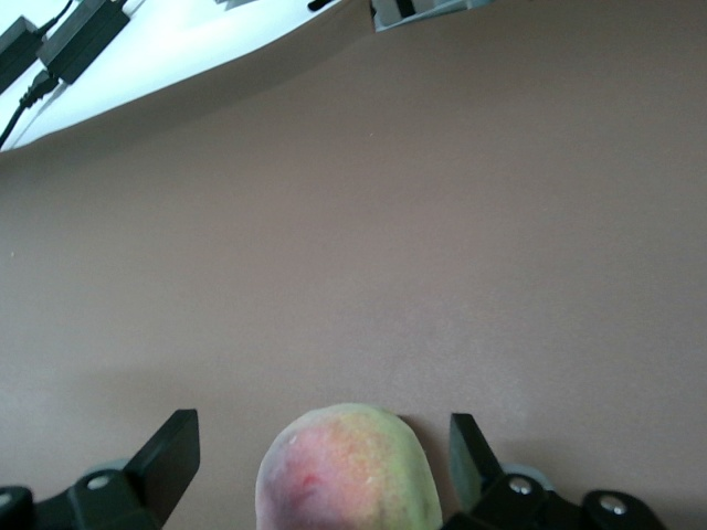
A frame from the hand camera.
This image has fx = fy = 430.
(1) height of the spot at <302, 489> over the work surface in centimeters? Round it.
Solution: It's 7 cm up.
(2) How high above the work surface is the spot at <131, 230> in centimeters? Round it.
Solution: It's 0 cm up.
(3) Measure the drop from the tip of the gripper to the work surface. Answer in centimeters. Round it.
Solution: I'd estimate 6 cm.
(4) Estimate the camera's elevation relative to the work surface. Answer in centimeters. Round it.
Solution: It's 22 cm up.
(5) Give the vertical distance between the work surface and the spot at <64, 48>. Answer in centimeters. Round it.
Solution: It's 2 cm up.
